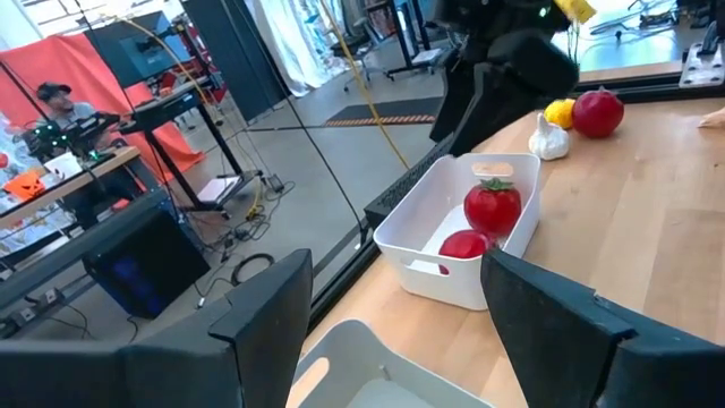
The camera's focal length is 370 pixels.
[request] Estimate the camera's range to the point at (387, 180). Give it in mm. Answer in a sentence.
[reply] Relative to the camera, the point at (387, 180) sits at a depth of 2679 mm.
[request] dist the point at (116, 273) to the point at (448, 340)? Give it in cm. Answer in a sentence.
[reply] The 3D distance between the point at (116, 273) and the point at (448, 340) comes to 230.8 cm.
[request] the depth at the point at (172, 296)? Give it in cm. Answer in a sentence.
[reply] In this image, the depth of the point at (172, 296) is roughly 233.4 cm.
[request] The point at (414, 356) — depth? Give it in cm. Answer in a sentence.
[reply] Looking through the camera, the point at (414, 356) is about 37.1 cm away.
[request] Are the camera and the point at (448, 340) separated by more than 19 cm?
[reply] Yes.
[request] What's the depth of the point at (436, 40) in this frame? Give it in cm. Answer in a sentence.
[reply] From where the picture was taken, the point at (436, 40) is about 491.1 cm away.
